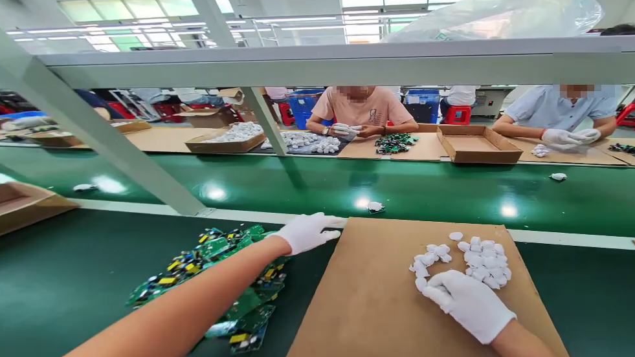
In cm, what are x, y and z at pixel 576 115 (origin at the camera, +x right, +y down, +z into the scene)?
(125.4, -42.9, 62.6)

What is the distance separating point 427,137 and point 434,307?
2.958 feet

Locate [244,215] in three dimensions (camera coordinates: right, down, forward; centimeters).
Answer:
(-16.6, 12.3, 60.3)

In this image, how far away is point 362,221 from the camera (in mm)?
467

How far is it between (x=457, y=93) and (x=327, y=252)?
3128 millimetres

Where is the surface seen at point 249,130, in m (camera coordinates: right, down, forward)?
(-0.342, -0.349, 1.324)

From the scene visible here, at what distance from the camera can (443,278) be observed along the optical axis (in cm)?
27.1

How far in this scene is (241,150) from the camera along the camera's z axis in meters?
1.173

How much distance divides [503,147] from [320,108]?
3.295ft

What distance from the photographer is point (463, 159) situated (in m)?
0.618

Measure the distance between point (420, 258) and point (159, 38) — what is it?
254.85 inches

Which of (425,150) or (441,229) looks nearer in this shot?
(441,229)

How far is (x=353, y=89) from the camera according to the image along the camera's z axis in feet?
3.300

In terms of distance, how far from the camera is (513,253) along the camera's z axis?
0.299m

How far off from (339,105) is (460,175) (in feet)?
2.758

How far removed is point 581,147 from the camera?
536 mm

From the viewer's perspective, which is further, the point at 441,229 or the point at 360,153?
the point at 360,153

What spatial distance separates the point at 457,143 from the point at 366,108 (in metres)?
0.569

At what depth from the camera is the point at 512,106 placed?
746mm

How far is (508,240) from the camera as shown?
322 millimetres
